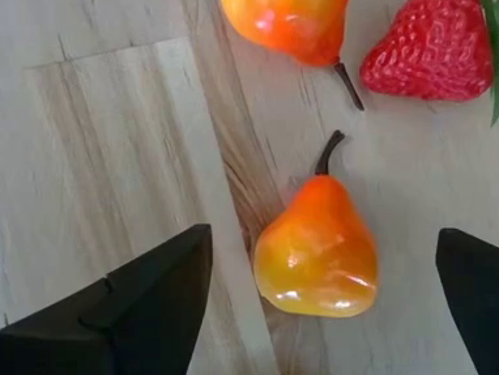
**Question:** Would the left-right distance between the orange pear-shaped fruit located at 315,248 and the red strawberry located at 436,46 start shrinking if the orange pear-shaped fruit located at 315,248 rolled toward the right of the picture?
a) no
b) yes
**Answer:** b

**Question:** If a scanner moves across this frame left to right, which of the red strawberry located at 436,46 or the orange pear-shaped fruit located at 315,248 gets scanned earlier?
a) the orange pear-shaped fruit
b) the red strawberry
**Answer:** a

